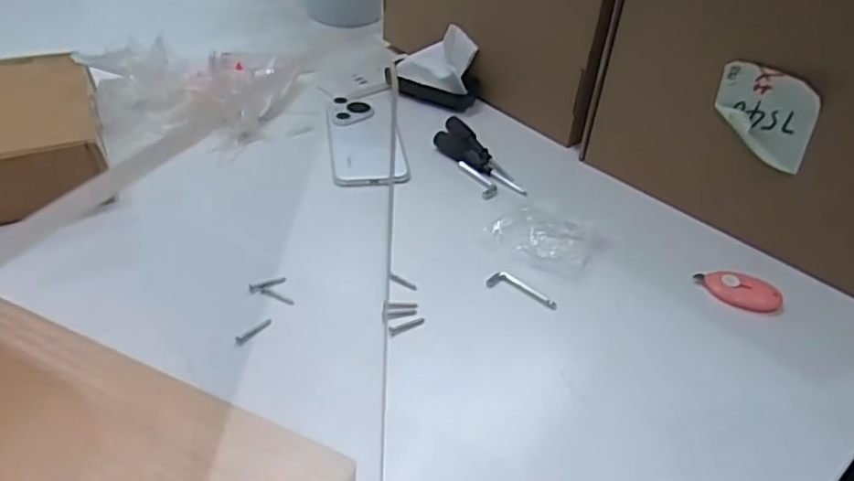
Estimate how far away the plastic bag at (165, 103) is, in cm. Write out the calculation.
Edges: (99, 116), (296, 75)
Real size across the line of sight ≈ 21.1 cm
Size in pixels = sqrt((296 - 99)^2 + (116 - 75)^2) = 201 px
Focal length ≈ 620 px
Distance = focal length * real size / size in pixels = 620 * 21.1 / 201 = 65.1 cm
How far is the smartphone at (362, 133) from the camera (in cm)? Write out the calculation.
Edges: (362, 98), (373, 184)
Real size across the line of sight ≈ 8.9 cm
Size in pixels = sqrt((373 - 362)^2 + (184 - 98)^2) = 87 px
Distance = focal length * real size / size in pixels = 620 * 8.9 / 87 = 63.4 cm
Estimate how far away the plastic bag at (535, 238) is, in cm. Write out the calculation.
Edges: (494, 220), (592, 259)
Real size across the line of sight ≈ 9.0 cm
Size in pixels = sqrt((592 - 494)^2 + (259 - 220)^2) = 105 px
Distance = focal length * real size / size in pixels = 620 * 9.0 / 105 = 53.1 cm
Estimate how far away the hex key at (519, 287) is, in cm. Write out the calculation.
Edges: (485, 281), (557, 306)
Real size across the line of sight ≈ 5.9 cm
Size in pixels = sqrt((557 - 485)^2 + (306 - 281)^2) = 76 px
Distance = focal length * real size / size in pixels = 620 * 5.9 / 76 = 48.1 cm
